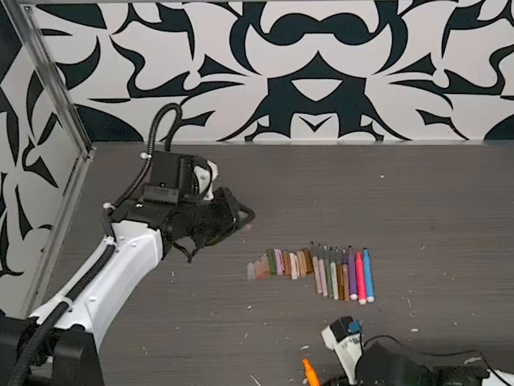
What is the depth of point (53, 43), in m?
1.046
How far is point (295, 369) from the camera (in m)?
0.875
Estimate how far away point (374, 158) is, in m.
1.261
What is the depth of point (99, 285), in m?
0.509
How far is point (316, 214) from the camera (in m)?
1.093
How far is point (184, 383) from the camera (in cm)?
86.4
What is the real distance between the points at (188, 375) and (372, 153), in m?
0.703
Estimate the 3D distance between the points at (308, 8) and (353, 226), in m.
0.471
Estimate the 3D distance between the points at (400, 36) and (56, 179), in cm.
85.8
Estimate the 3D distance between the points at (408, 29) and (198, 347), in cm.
77.5
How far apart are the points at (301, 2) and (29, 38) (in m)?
0.568
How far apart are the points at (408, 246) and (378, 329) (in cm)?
19.8
